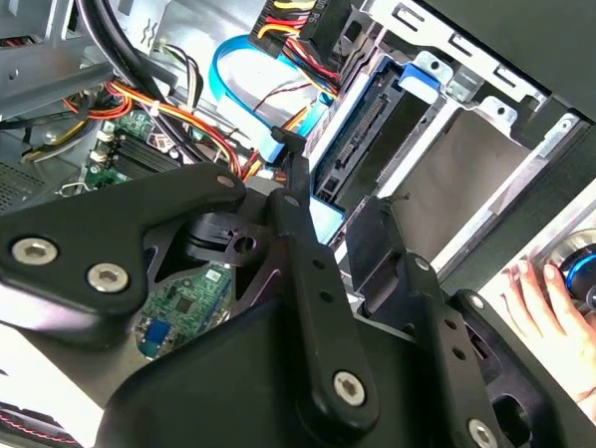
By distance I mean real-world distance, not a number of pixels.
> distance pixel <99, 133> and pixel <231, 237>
~26.3 centimetres
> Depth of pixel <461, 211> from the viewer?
About 23.5 centimetres.
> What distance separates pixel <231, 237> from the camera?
I'd say 10.8 centimetres.
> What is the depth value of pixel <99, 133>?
That's 31.6 centimetres.
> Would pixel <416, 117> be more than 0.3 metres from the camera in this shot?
no
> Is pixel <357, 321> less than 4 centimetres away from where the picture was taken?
no
